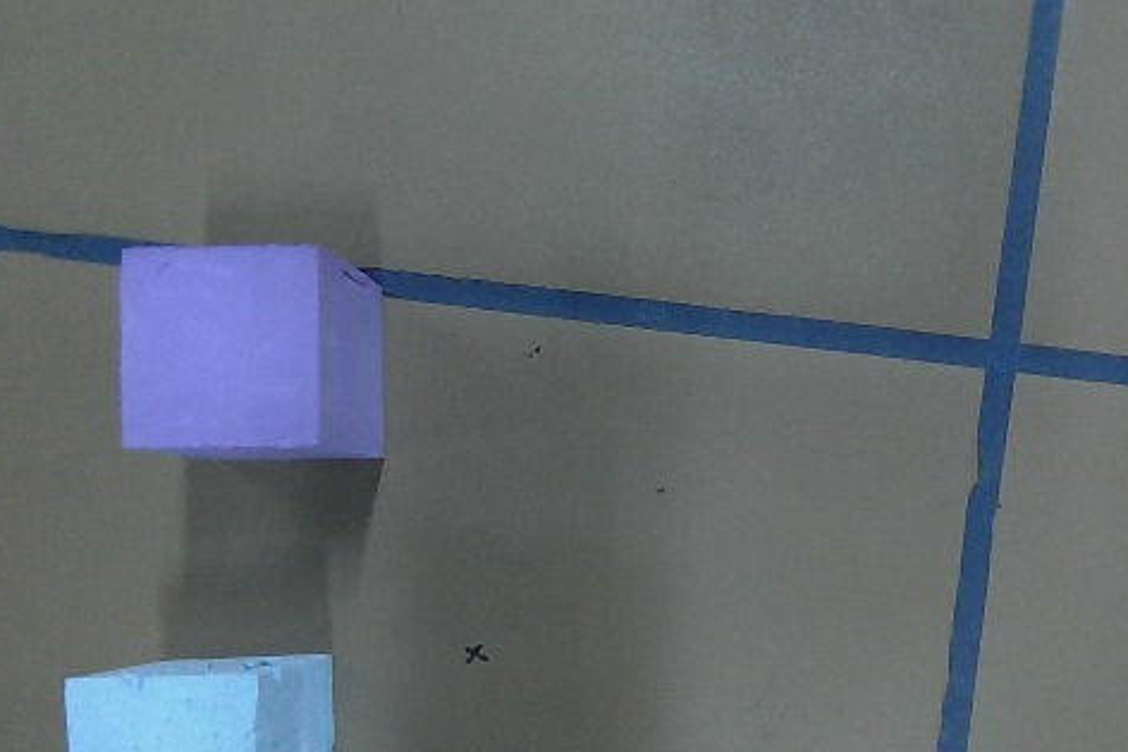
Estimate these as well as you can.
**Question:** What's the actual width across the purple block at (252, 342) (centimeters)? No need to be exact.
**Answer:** 8

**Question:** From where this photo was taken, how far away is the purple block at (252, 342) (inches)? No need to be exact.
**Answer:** 13

